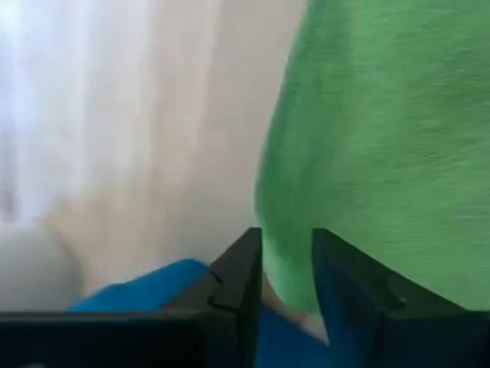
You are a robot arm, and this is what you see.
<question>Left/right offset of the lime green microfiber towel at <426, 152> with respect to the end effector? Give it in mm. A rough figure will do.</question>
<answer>Right: 47 mm</answer>
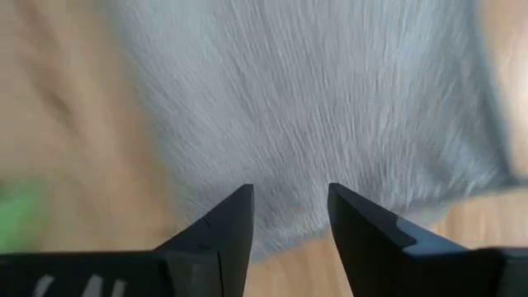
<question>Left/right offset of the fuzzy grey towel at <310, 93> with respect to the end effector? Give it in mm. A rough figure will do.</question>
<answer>Right: 8 mm</answer>
